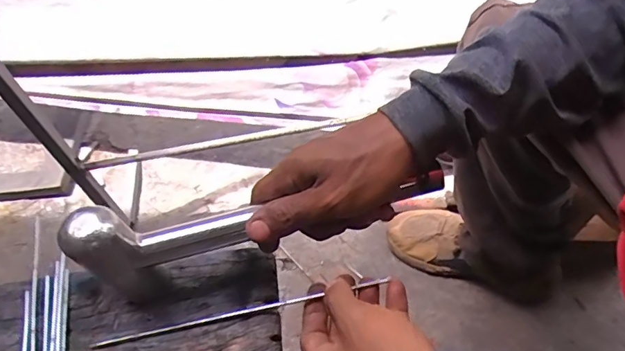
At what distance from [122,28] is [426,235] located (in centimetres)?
71.4

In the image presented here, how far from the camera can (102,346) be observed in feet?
1.193

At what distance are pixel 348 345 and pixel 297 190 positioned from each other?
110mm

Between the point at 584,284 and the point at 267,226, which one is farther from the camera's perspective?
the point at 584,284

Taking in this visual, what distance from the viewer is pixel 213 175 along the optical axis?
96.2cm

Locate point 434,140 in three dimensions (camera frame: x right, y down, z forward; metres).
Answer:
(0.082, -0.023, 0.315)

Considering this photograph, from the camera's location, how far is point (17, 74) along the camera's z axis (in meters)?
0.875

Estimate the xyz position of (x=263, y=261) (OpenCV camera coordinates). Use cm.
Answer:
(-4.0, 7.1, 39.7)

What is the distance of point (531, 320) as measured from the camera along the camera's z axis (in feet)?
2.354

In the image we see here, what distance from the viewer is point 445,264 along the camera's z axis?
2.500 ft

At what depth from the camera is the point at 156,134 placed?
3.335ft

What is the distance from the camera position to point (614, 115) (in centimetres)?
35.5

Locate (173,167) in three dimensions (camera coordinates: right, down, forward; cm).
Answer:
(-27.4, -1.6, 97.9)

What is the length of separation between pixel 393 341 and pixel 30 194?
0.900 meters

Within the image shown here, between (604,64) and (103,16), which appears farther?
(103,16)

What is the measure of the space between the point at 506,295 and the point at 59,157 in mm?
711

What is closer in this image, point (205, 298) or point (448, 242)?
point (205, 298)

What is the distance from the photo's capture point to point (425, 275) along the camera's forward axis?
0.777 metres

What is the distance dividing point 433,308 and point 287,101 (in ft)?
1.376

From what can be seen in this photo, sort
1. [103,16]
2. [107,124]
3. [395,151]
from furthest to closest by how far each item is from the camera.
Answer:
[107,124], [103,16], [395,151]

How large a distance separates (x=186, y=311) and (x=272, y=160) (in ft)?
2.108

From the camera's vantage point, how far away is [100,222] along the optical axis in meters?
0.317

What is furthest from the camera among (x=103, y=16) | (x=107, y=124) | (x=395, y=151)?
(x=107, y=124)
